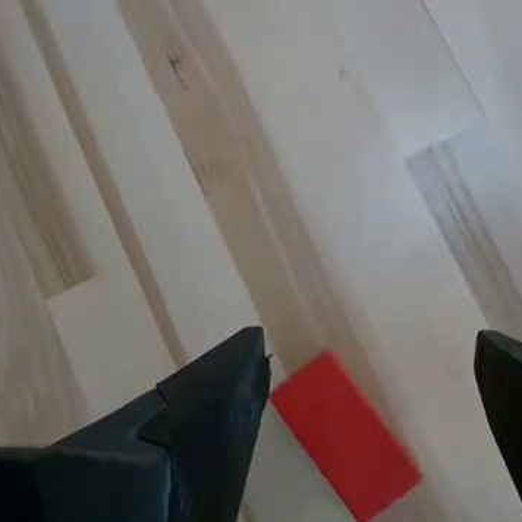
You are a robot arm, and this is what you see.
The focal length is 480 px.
Input: Along the gripper's forward direction, how far do the fingertips have left to the red bar, in cm? Round it. Leave out the unit.
Output: 5
Input: Which way should you move, and how far in each direction, so you point directly at the red bar, in cm? Round it. Leave out the unit. Use signs: + is right and up.
Output: -1, -7
